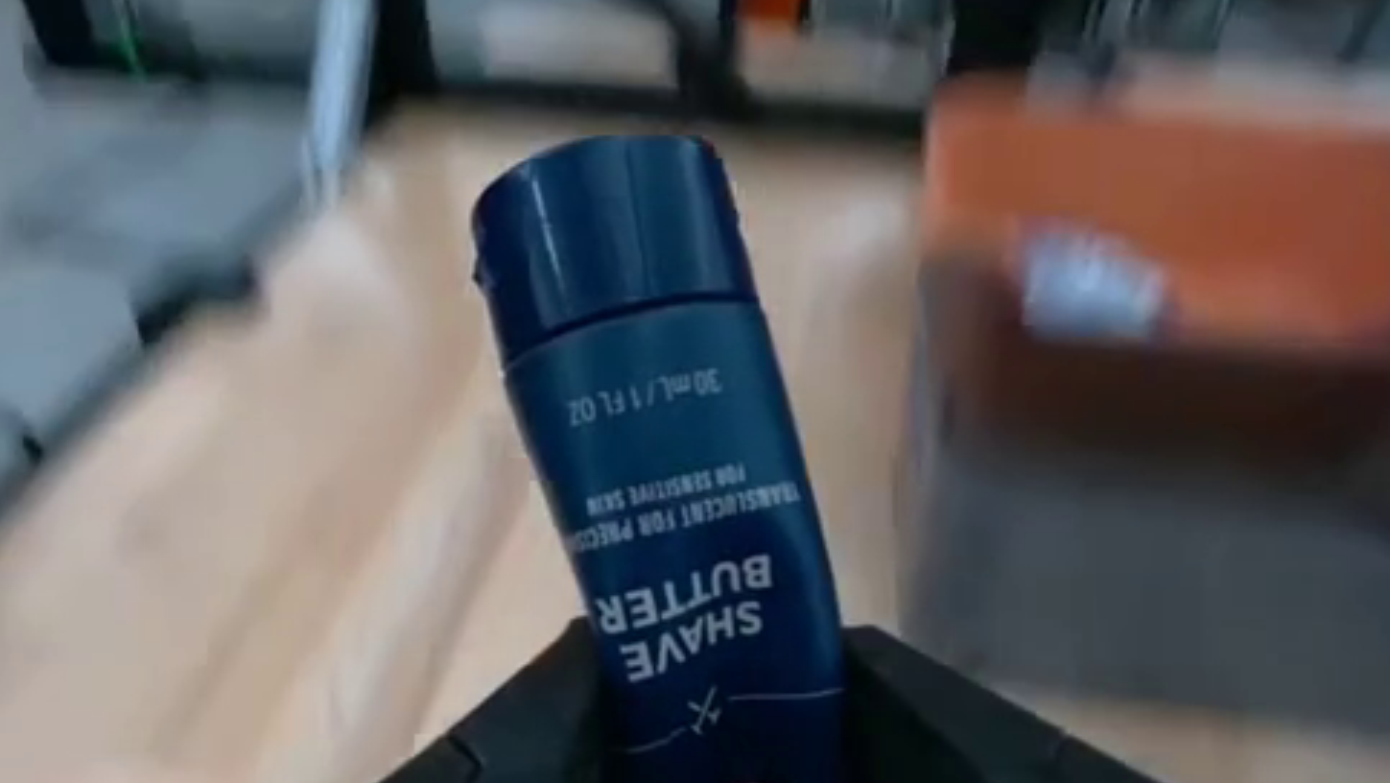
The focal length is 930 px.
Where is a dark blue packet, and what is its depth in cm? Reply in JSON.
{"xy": [637, 407], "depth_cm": 9.1}
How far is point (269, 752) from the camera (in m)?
0.269
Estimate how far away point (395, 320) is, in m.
0.431
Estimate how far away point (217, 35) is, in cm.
65.3
